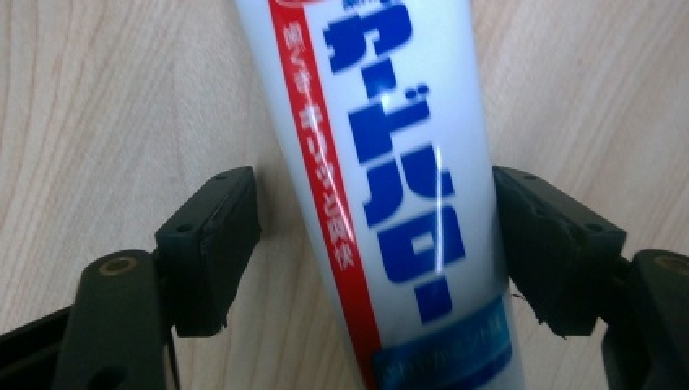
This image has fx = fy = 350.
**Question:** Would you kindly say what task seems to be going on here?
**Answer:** The gripper seems to be grasping a tube of toothpaste, or getting ready to, on a wooden-looking surface.

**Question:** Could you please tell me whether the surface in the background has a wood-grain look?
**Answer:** Yes, it does.

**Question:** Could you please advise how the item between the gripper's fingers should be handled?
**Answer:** Grip it gently by its sides, as squeezing too hard could dent it or push out its contents.

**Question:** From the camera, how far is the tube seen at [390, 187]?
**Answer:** 0.071 metres.

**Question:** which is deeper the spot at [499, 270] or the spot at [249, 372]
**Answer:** The spot at [249, 372].

